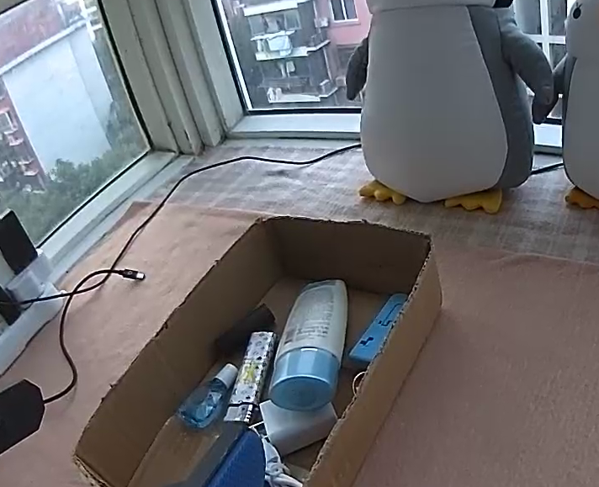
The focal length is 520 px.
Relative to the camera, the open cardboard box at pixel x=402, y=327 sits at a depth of 0.32 meters.
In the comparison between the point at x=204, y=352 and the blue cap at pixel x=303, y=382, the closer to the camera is the blue cap at pixel x=303, y=382.
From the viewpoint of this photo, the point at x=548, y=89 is 0.41 meters away.
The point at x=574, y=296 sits 0.36 meters from the camera.
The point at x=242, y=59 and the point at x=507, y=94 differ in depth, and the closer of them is the point at x=507, y=94.
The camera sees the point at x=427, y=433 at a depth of 0.31 meters.
